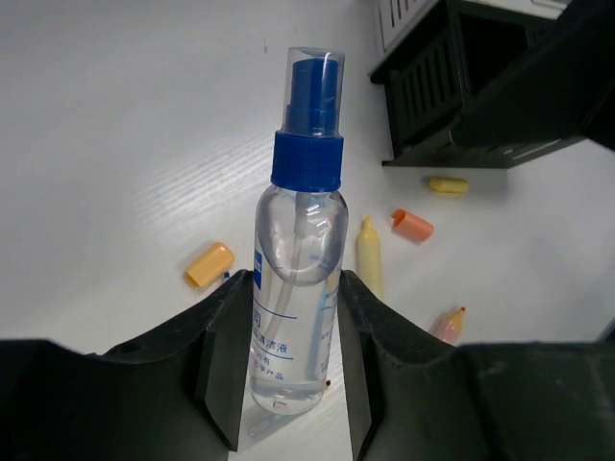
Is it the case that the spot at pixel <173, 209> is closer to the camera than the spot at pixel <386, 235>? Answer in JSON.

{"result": true}

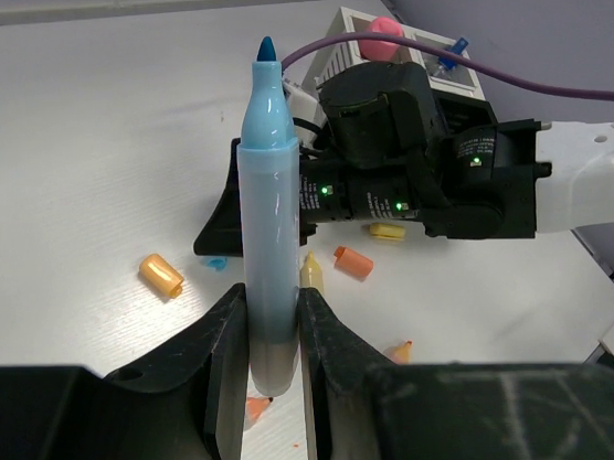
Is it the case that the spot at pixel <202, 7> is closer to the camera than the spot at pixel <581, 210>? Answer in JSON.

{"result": false}

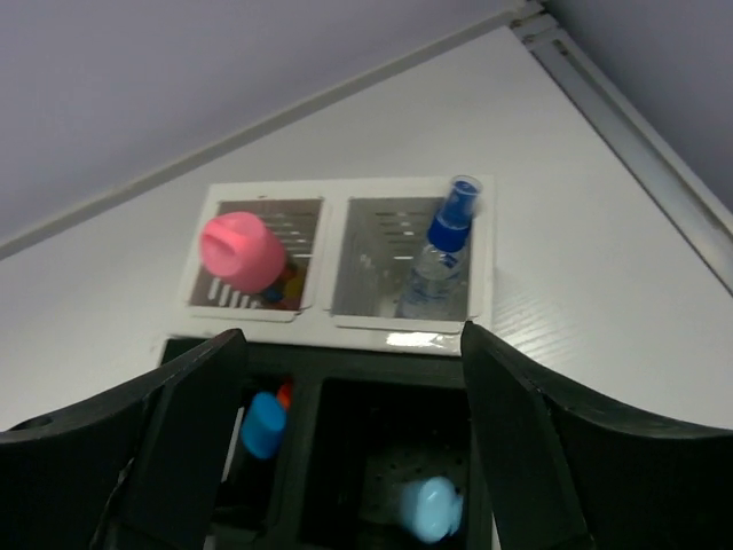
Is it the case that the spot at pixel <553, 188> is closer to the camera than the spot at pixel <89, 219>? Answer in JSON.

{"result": true}

